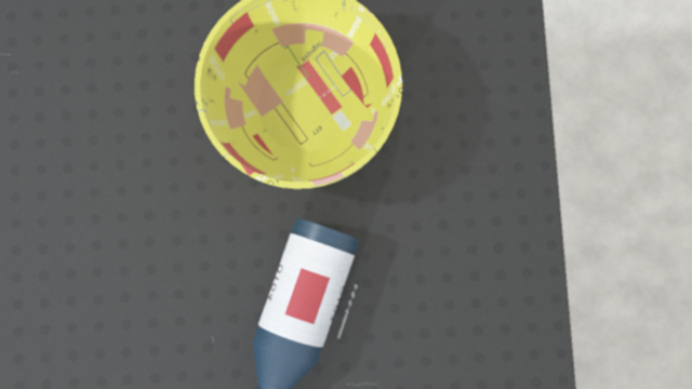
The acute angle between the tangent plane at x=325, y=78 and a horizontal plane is 0°.
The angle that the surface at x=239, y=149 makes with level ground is 67°.
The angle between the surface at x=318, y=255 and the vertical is 88°.
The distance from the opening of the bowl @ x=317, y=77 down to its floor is 9 centimeters.
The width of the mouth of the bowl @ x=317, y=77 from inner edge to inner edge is 17 centimeters.
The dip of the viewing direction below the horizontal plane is 85°.
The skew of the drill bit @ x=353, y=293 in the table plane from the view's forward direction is 20°.
